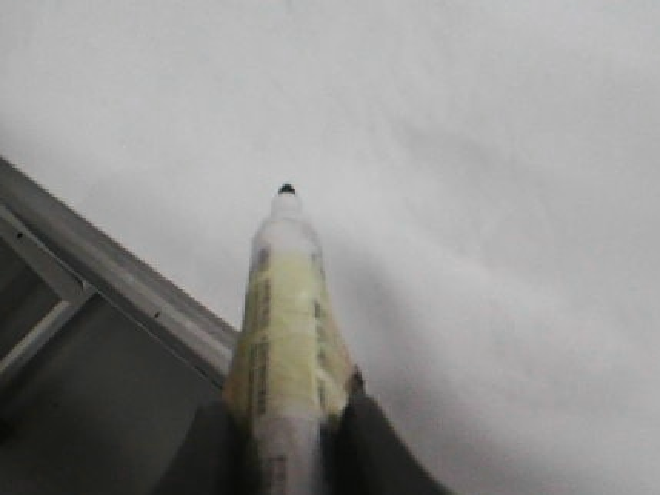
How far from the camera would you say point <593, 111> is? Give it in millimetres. The camera is 200mm from point <593, 111>.
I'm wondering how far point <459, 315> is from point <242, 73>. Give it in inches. roughly 4.4in
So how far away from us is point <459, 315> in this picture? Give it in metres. 0.235m or so.
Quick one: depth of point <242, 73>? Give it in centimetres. About 26.1cm.
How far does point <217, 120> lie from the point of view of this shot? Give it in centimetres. 27.2cm or so.
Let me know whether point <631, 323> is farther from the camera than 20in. no
